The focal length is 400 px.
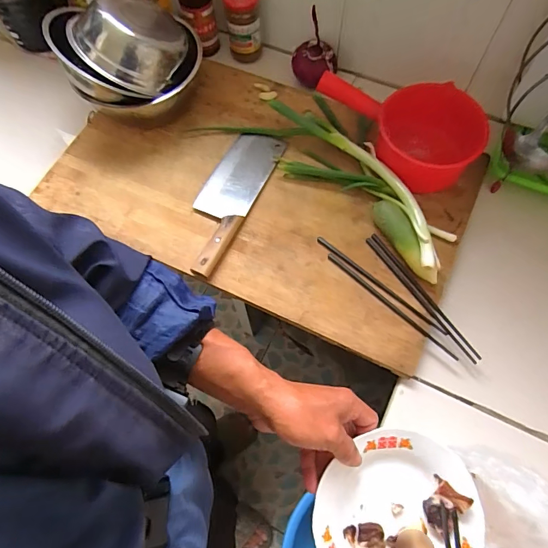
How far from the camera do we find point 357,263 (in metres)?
0.642

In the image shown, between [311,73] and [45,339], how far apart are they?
0.742 m

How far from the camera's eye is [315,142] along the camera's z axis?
0.705m

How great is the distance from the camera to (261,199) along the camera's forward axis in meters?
0.691

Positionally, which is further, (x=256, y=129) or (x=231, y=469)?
(x=231, y=469)

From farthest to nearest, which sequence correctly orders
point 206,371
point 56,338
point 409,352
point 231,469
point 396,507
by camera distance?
point 231,469
point 409,352
point 396,507
point 206,371
point 56,338

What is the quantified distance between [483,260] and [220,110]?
0.586 metres

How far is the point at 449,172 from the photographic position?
626 millimetres

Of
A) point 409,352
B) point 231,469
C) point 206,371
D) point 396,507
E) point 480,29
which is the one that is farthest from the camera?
point 231,469

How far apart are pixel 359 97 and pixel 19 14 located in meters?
0.664

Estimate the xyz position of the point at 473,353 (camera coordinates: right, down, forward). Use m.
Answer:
(0.289, 0.115, 0.584)

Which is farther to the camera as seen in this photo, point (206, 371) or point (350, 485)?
point (350, 485)

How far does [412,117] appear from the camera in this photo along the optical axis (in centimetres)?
69.5

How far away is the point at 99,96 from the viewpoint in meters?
0.654

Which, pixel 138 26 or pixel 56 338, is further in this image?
pixel 138 26

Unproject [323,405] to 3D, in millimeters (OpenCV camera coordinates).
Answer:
(48, 125, 387)

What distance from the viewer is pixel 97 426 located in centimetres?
18.7

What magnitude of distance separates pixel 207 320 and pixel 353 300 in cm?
28.4

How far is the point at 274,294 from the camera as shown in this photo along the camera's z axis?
0.625 meters

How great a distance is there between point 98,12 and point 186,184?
0.283 metres

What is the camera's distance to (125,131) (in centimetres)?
76.3

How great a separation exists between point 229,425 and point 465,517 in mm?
951

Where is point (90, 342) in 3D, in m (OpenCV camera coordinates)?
(-0.087, 0.033, 0.192)
